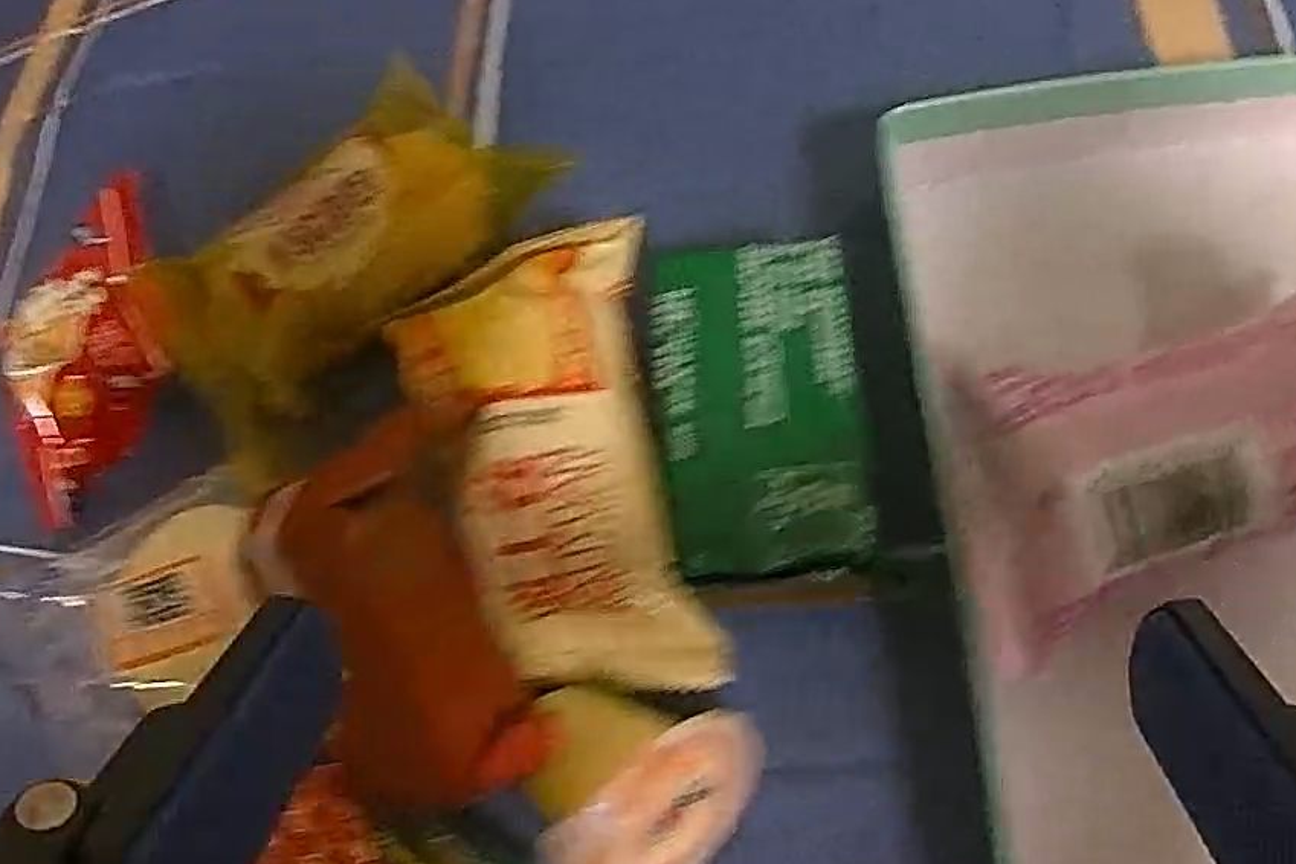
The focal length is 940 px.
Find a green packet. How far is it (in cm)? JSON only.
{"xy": [753, 380], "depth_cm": 19.4}
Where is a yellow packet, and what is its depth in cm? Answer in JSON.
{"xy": [524, 345], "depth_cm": 18.5}
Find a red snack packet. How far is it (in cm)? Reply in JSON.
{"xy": [84, 359], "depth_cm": 21.1}
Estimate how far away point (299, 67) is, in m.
0.283
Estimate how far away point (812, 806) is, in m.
0.180
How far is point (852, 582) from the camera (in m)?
0.199
